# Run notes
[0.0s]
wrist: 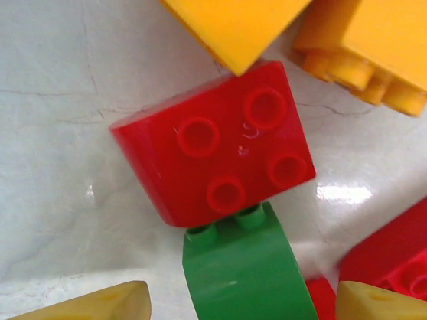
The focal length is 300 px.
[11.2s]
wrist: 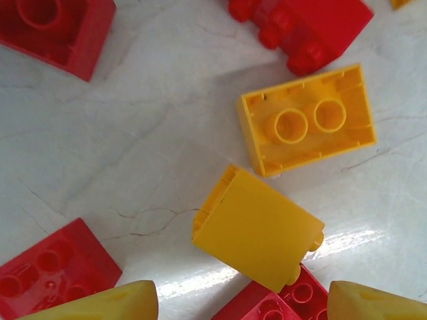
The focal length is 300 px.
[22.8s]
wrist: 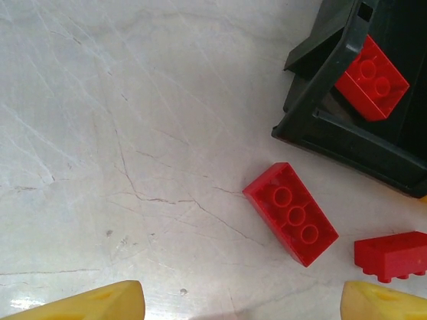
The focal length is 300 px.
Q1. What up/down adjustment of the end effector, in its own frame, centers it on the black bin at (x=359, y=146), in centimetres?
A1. I'd say 1.4 cm up.

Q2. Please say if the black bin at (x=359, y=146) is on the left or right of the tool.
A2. I'm going with right.

